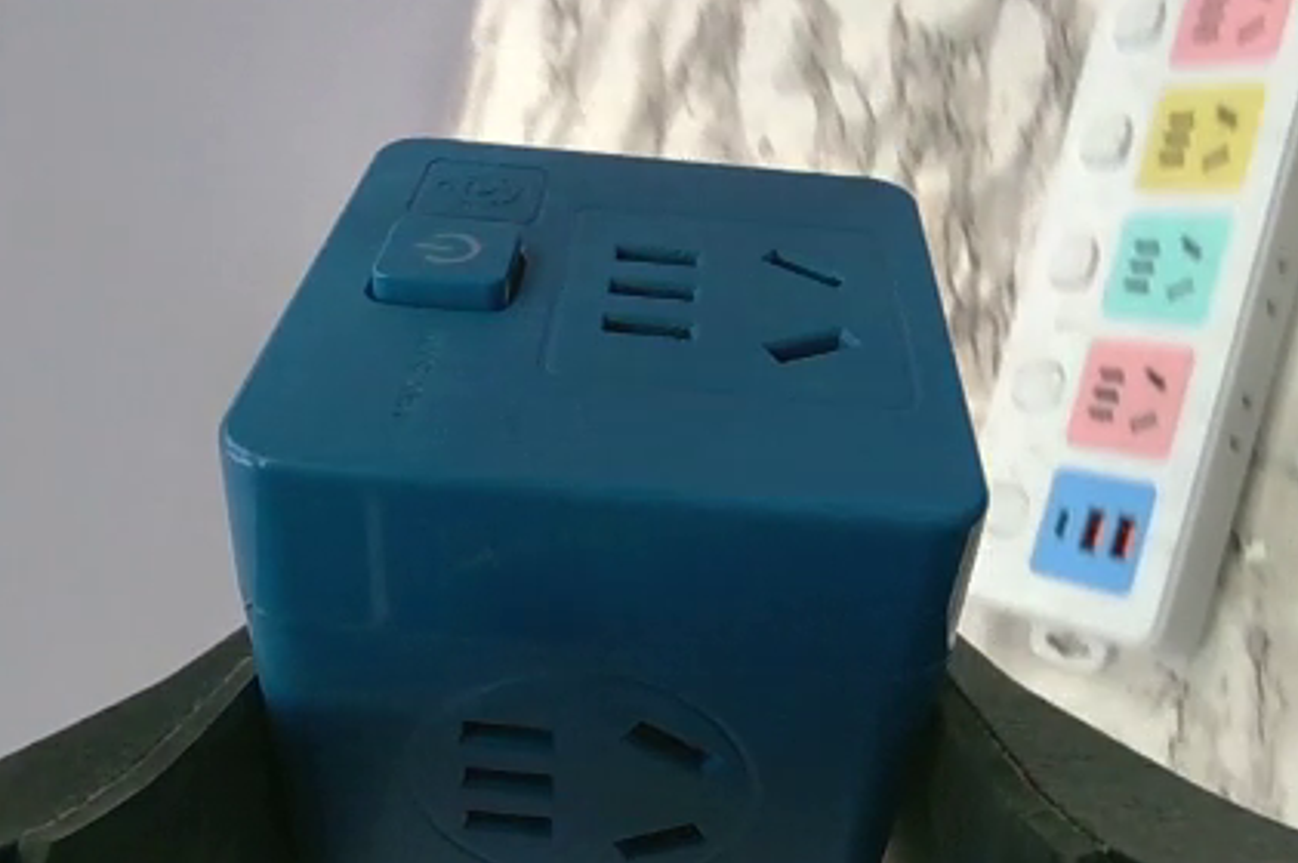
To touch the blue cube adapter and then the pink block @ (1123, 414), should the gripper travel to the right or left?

right

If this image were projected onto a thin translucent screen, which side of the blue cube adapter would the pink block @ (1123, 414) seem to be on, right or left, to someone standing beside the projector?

right

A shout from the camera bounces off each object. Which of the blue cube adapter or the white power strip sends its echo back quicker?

the blue cube adapter

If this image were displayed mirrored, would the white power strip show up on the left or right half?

left

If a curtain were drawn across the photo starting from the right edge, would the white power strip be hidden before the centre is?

yes

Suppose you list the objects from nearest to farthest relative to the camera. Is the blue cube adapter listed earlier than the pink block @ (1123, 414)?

yes

